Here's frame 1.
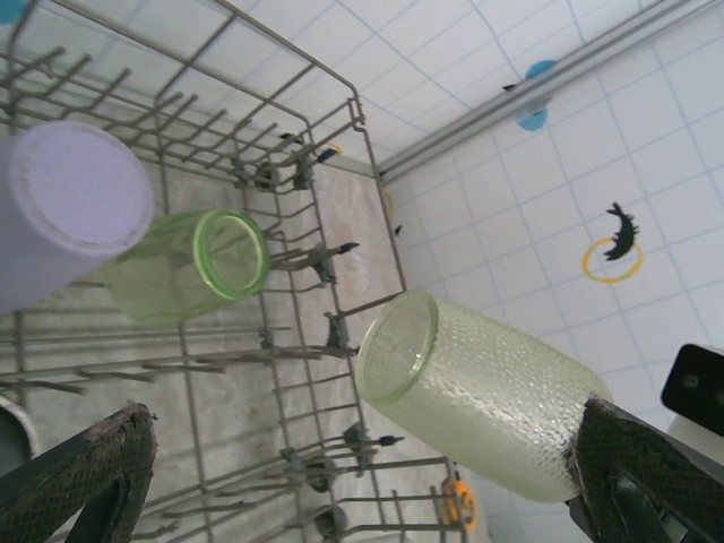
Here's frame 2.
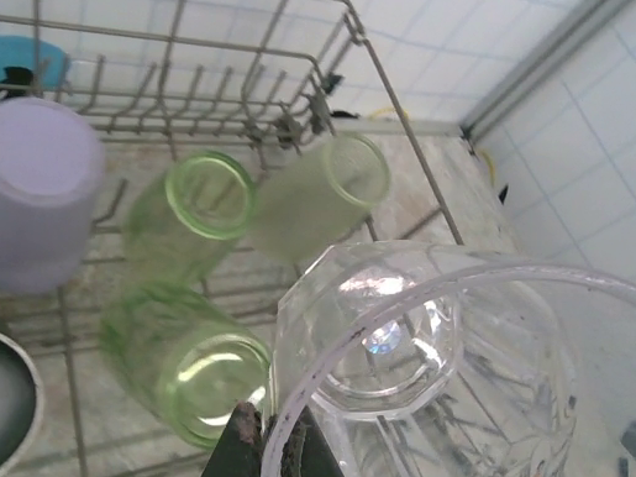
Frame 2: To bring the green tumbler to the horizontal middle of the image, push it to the right.
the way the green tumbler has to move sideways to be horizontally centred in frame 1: right.
